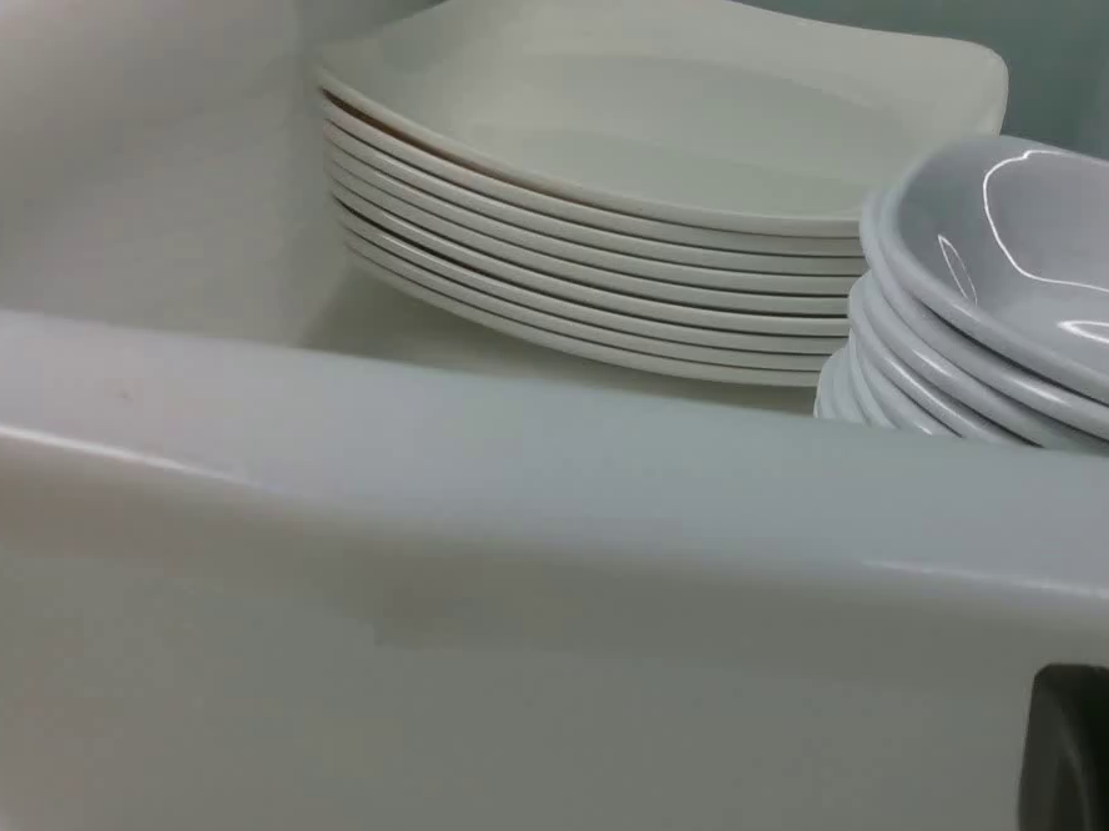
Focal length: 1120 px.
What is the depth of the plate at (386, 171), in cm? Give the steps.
True span ≈ 15.8 cm
Edges: (337, 163), (795, 279)
Span in pixels = √((795 − 337)² + (279 − 163)²) = 472 px
Depth = focal length × true span / span in pixels = 1120 × 15.8 / 472 = 37.5 cm
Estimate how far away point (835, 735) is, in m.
0.150
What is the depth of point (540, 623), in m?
0.141
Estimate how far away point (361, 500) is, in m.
0.131
